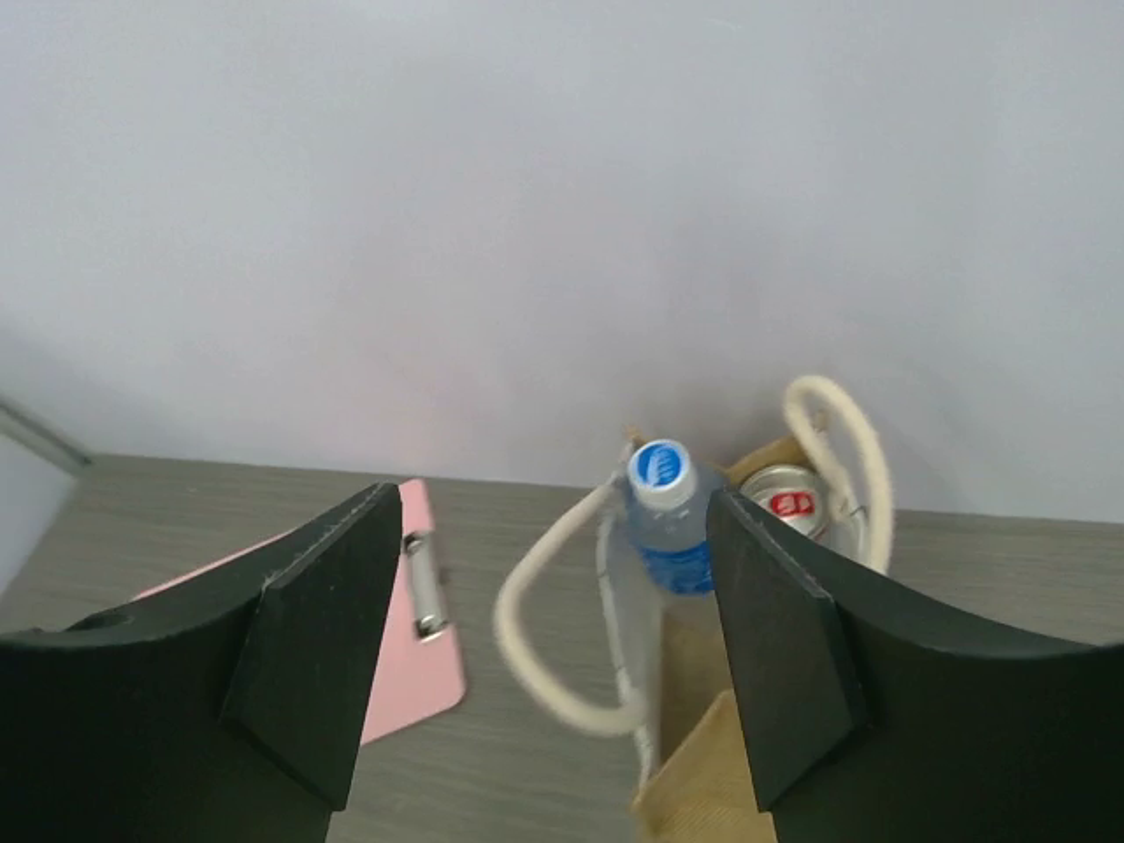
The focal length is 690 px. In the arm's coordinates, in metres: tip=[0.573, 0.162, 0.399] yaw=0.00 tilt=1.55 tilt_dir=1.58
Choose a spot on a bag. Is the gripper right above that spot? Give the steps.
Bag: at (677, 710)
Going straight down, the gripper lands at: (684, 754)
Gap right in the image ≈ -0.016 m
Gap up in the image ≈ 0.060 m
Image right, in the arm's axes = (cos(yaw), sin(yaw)) = (cos(0.00), sin(0.00)) = (1.000, 0.000)
Image up, in the arm's axes = (-sin(yaw), cos(yaw)) = (0.000, 1.000)
Move = gap right × image right + gap up × image up = -0.016 × (1.000, 0.000) + 0.060 × (0.000, 1.000) = (-0.016, 0.060) m
New position = tip + move = (0.573, 0.162) + (-0.016, 0.060) = (0.557, 0.222) m
Length of the move = √((-0.016)² + 0.060²) = 0.062 m
Lined up (within 0.02 m)? 0.062 ≥ 0.02, so no
